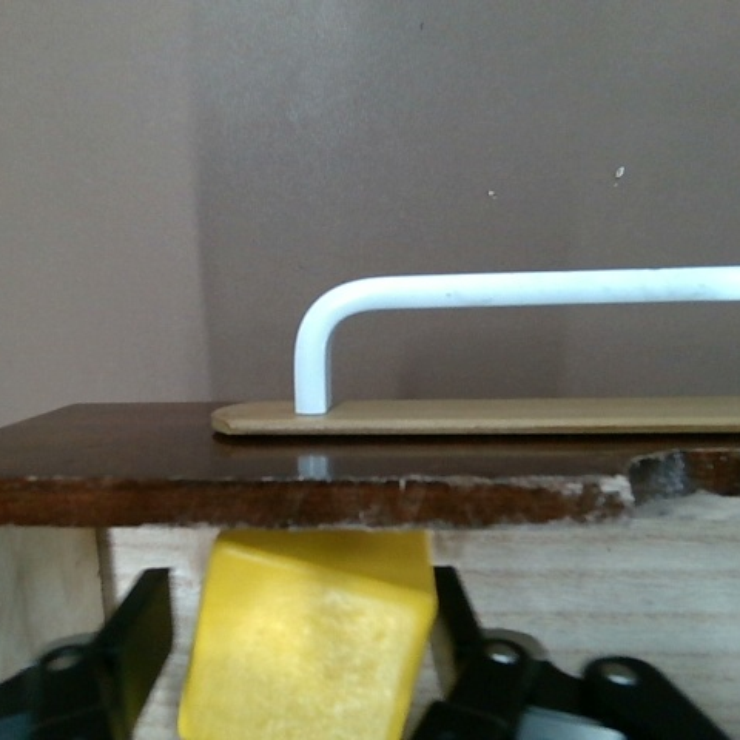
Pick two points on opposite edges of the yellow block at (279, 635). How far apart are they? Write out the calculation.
Real size ~ 4.9 cm
Endpoints: (196, 635), (427, 635)
Apparent size = 427 - 196 = 231 px
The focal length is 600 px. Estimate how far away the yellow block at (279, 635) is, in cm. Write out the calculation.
Depth = focal length * real size / apparent size = 600 * 4.9 / 231 = 12.7 cm
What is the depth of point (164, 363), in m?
0.286
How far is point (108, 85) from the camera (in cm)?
26.6
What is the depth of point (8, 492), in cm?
10.5
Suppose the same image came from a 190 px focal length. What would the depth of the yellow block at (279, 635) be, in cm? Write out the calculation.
Depth = focal length * real size / apparent size = 190 * 4.9 / 231 = 4.0 cm
